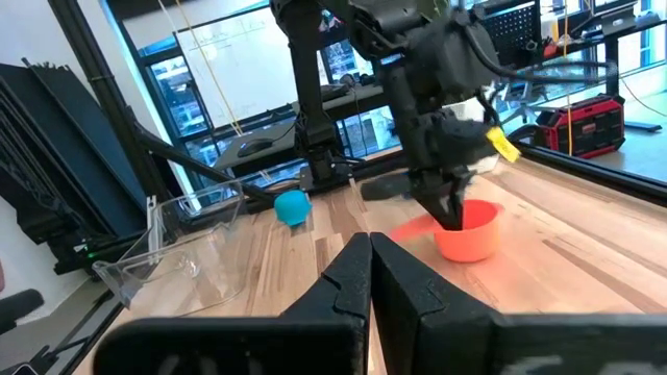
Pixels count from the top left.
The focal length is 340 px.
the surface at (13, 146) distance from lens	2464 millimeters.
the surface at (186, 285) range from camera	451 millimeters.
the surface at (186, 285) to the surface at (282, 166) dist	722 millimeters.
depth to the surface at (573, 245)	368 millimeters.
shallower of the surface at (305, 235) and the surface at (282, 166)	The surface at (305, 235).
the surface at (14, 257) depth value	2410 millimeters.
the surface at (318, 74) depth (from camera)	640 millimeters.
